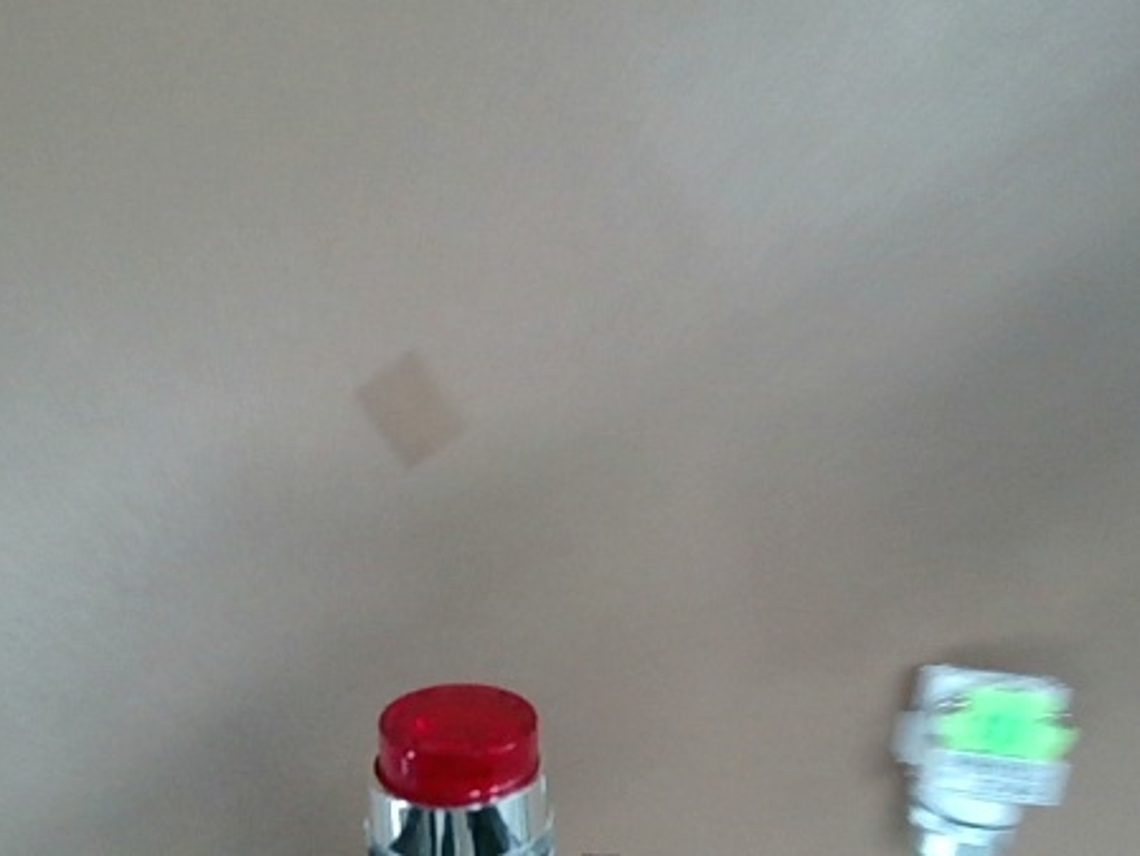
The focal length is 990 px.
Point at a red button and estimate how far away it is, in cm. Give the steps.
Position in the image: (458, 740)
Endpoints: (382, 745), (536, 745)
Apparent size = 536 − 382 = 154 px
Actual size ≈ 2.2 cm
Depth = focal length × actual size ÷ apparent size = 990 × 2.2 ÷ 154 = 14.1 cm
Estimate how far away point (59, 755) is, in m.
0.34
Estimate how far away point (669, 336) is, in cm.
29.6
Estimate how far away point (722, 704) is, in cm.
32.2
